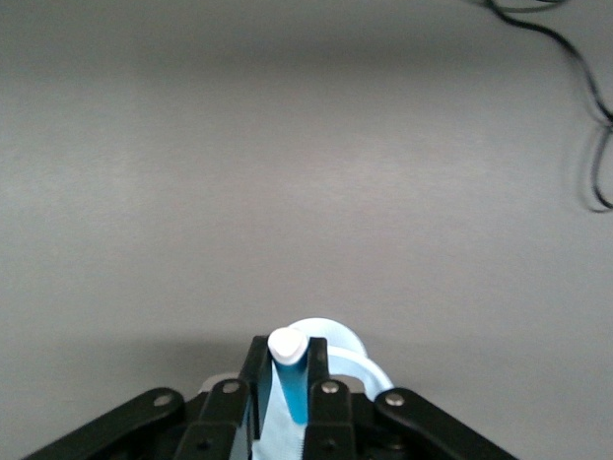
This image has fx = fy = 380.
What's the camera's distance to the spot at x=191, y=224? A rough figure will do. Roughly 32 cm
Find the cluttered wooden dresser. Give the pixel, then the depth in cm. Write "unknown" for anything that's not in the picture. unknown
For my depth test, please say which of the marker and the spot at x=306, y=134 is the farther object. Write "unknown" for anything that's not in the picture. The spot at x=306, y=134
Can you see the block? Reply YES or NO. NO
